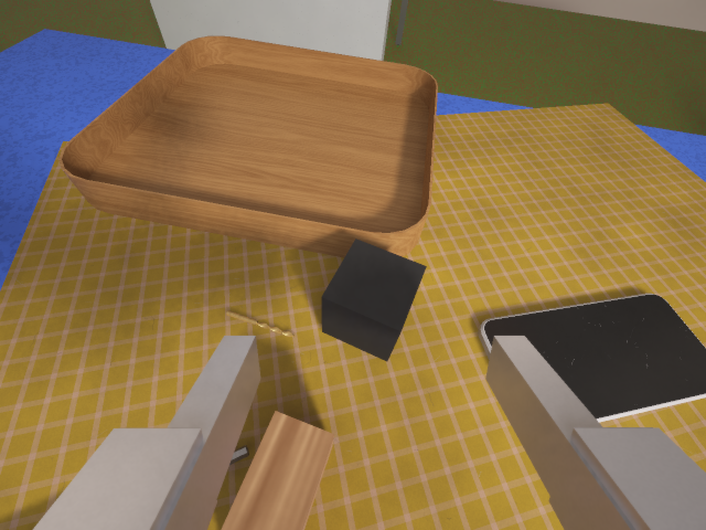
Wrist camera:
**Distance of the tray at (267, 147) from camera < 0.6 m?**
Yes.

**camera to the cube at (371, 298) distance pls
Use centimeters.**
About 19.0 cm.

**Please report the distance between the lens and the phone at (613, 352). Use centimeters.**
About 22.6 cm.

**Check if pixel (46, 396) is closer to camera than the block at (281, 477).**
No.

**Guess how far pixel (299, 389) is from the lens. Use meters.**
About 0.205 m.

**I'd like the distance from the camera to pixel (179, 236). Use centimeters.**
About 26.7 cm.

